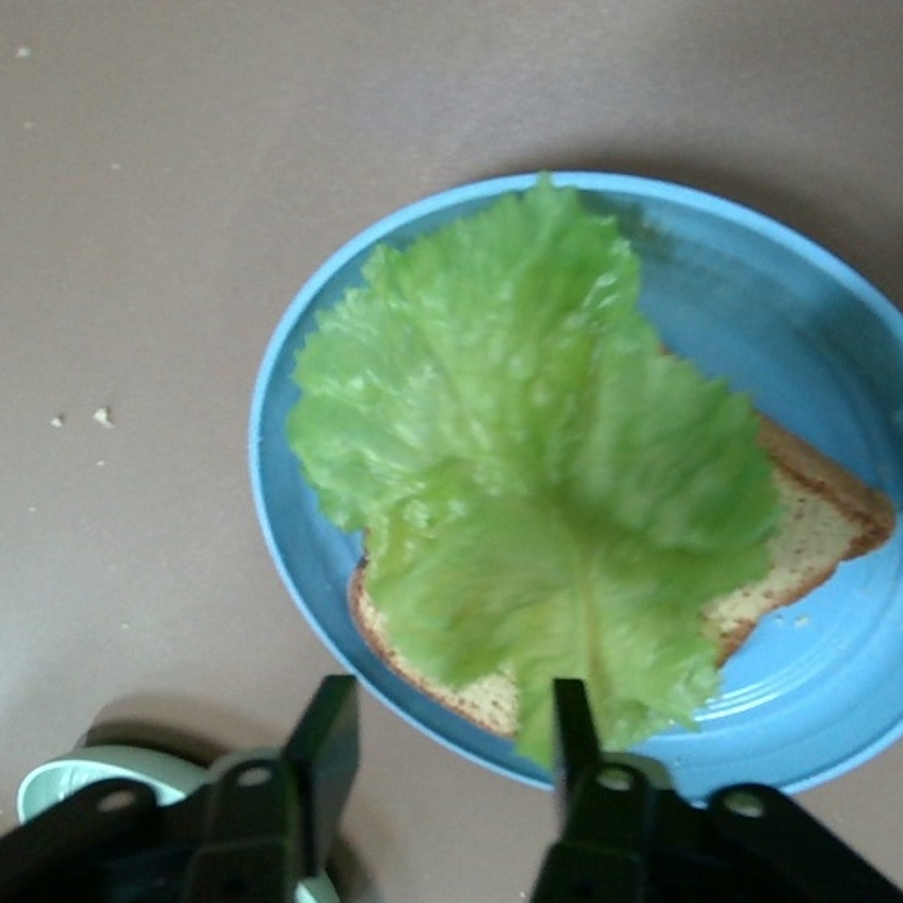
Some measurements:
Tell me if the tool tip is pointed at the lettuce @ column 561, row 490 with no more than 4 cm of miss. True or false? False
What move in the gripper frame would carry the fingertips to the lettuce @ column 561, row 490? 2.4 cm right, 5.0 cm up, 1.2 cm forward
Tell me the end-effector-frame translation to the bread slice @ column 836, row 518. 9.0 cm right, 4.3 cm up, 1.4 cm forward
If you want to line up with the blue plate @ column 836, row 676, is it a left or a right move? Right
